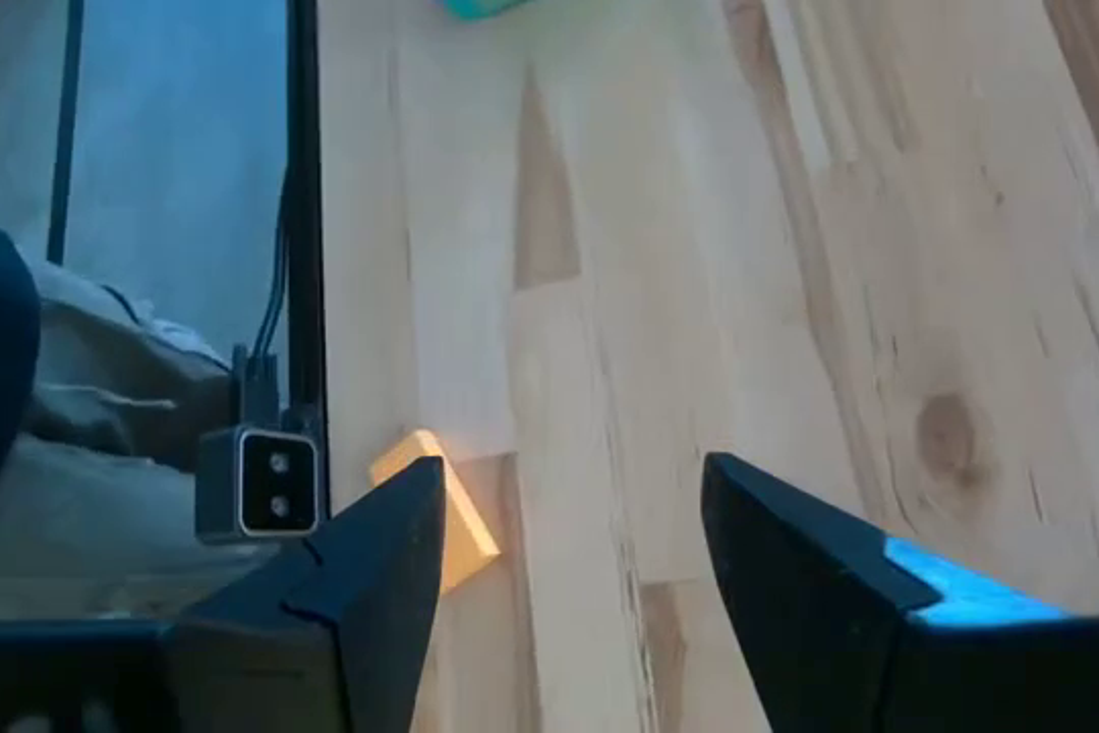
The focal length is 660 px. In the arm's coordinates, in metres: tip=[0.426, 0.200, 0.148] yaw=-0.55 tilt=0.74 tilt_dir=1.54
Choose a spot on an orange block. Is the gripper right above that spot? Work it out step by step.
Orange block: pixel (471, 550)
Spot straight below the gripper: (717, 519)
Offset right in the picture ≈ -0.096 m
Offset up in the picture ≈ -0.011 m
Picture right, in the arm's axes = (cos(yaw), sin(yaw)) = (cos(-0.55), sin(-0.55)) = (0.853, -0.523)
Picture up, in the arm's axes = (-sin(yaw), cos(yaw)) = (0.523, 0.853)
Move = offset right * picture right + offset up * picture up = -0.096 * (0.853, -0.523) + (-0.011) * (0.523, 0.853) = (-0.088, 0.041) m
Target = tip + move = (0.426, 0.200) + (-0.088, 0.041) = (0.338, 0.241) m
Distance to move = sqrt((-0.088)^2 + 0.041^2) = 0.097 m
Lined up (within 0.02 m)? 0.097 >= 0.02, so no
